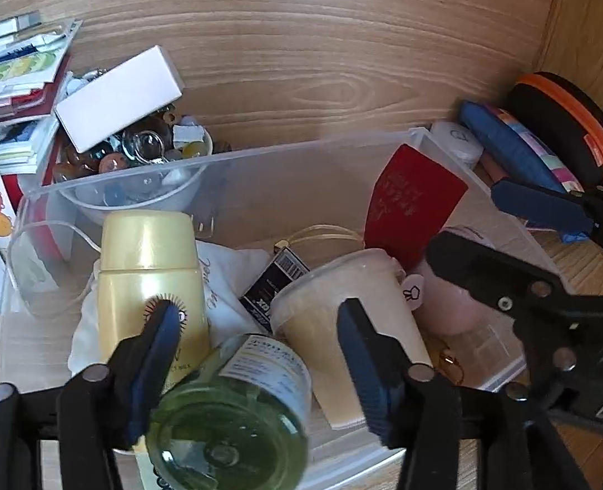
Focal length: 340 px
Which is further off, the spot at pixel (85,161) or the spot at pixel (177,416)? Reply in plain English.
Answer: In this photo, of the spot at pixel (85,161) and the spot at pixel (177,416), the more distant one is the spot at pixel (85,161).
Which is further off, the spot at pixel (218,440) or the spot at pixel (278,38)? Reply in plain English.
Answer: In this photo, of the spot at pixel (218,440) and the spot at pixel (278,38), the more distant one is the spot at pixel (278,38).
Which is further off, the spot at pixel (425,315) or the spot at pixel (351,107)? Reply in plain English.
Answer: In this photo, of the spot at pixel (425,315) and the spot at pixel (351,107), the more distant one is the spot at pixel (351,107).
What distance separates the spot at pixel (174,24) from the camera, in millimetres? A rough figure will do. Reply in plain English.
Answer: The spot at pixel (174,24) is at a depth of 193mm.
